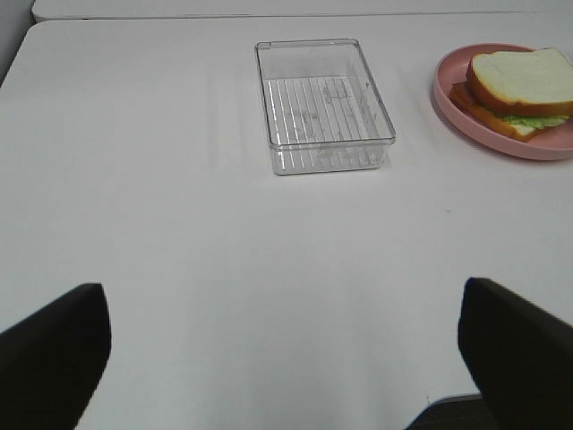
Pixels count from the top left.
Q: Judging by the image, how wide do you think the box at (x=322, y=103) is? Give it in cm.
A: 14.2
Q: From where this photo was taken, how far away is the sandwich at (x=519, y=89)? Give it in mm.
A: 507
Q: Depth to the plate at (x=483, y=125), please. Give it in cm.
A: 53.8
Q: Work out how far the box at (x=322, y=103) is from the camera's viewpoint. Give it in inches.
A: 22.2
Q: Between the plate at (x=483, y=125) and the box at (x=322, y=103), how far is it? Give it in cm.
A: 19.7
